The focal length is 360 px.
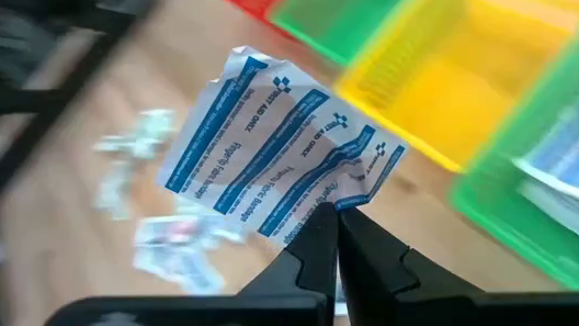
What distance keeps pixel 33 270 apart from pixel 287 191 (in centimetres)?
51.9

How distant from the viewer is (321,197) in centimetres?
11.2

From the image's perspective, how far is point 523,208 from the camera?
8.80 inches

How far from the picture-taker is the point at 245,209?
118 millimetres

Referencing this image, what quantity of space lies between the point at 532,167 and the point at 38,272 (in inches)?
22.19

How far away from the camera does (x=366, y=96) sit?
0.279 metres

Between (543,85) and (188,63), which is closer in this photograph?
(543,85)

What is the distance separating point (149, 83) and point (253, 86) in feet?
1.492

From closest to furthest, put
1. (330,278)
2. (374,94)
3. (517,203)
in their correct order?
(330,278), (517,203), (374,94)

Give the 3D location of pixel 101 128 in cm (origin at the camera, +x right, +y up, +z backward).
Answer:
(-27.0, 4.9, -52.9)

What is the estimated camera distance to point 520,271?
0.214 meters

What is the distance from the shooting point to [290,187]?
113 mm

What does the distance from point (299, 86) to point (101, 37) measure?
60.0cm

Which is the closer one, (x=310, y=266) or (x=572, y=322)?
(x=572, y=322)

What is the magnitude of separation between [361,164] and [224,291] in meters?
0.255

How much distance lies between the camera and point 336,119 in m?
0.106

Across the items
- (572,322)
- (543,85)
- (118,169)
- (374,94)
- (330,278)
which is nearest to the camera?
(572,322)

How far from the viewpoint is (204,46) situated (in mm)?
477

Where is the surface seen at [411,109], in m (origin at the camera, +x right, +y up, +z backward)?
(0.101, 0.044, -0.289)

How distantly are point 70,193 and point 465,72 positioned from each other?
510 mm

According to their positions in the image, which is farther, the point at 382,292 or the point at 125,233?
the point at 125,233

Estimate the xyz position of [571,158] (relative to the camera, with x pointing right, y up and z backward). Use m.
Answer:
(0.176, 0.003, -0.211)

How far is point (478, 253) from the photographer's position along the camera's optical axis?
23.0cm
